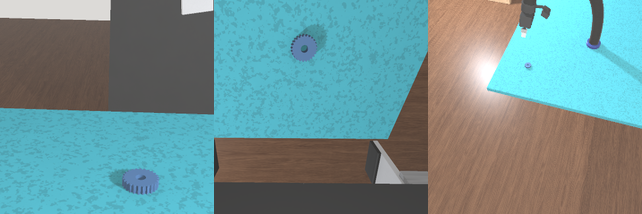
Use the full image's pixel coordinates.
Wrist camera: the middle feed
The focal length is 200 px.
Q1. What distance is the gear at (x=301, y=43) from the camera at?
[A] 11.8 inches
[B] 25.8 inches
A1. A

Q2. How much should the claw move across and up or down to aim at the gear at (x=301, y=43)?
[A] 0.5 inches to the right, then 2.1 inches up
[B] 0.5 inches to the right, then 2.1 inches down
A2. A

